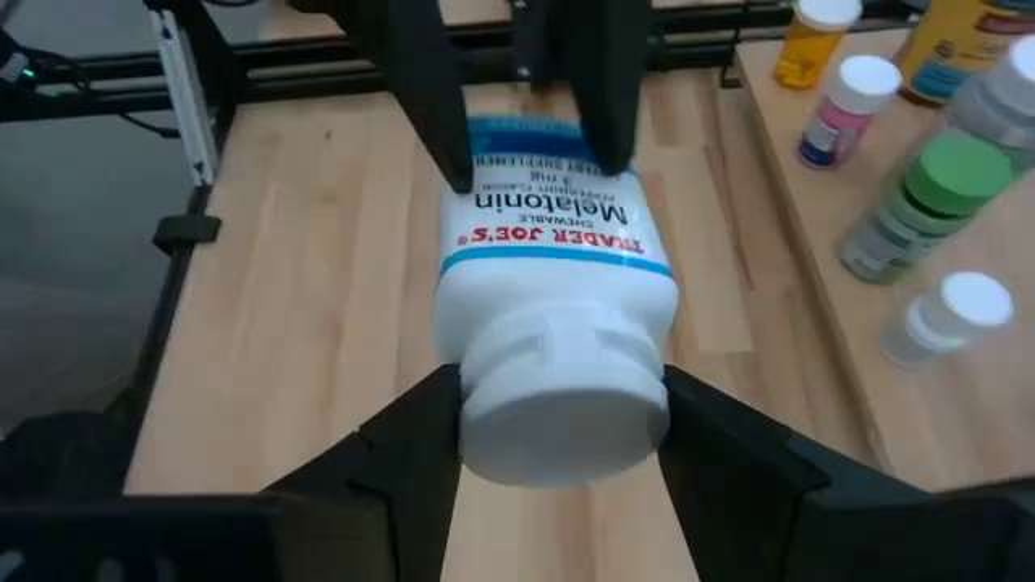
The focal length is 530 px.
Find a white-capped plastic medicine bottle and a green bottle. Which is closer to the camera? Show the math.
White-capped plastic medicine bottle: pixel (558, 293), depth: about 9.3 cm
Green bottle: pixel (958, 175), depth: about 28.4 cm
Comparison: 9.3 < 28.4
Closer to the camera: white-capped plastic medicine bottle
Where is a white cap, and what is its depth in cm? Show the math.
Pixel: (566, 404)
Endpoints: (468, 395), (667, 395)
Size in pixels = 667 - 468 = 199 px
Real size: about 3.4 cm
Depth = focal length * real size / size in pixels = 530 * 3.4 / 199 = 9.1 cm
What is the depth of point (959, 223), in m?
0.297
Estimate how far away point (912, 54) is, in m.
0.414
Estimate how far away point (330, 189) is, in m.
0.493
